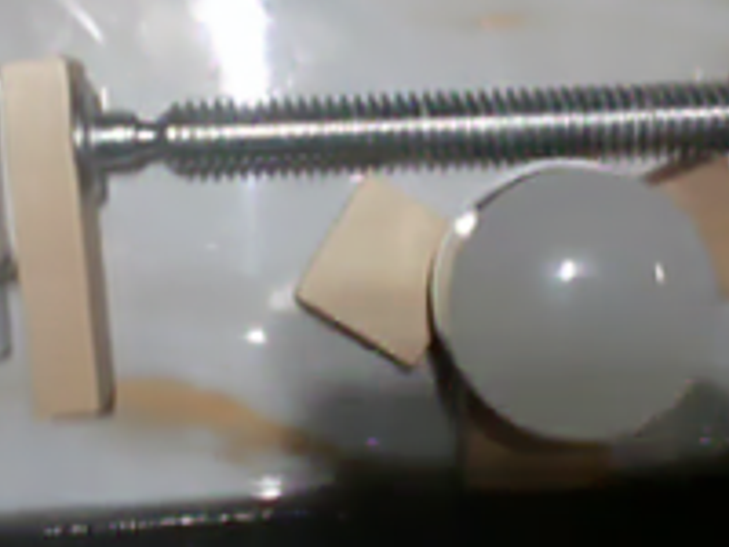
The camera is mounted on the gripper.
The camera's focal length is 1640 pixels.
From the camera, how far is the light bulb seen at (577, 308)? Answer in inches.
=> The light bulb seen at (577, 308) sits about 11.3 in away.
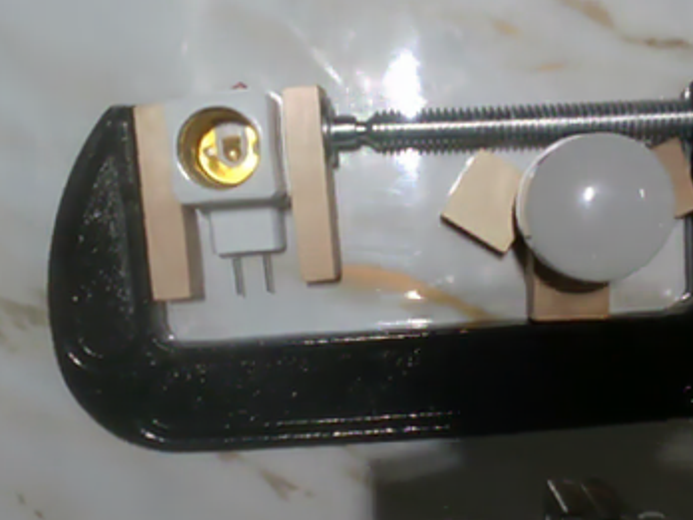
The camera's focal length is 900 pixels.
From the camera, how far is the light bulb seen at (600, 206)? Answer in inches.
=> The light bulb seen at (600, 206) sits about 11.0 in away.
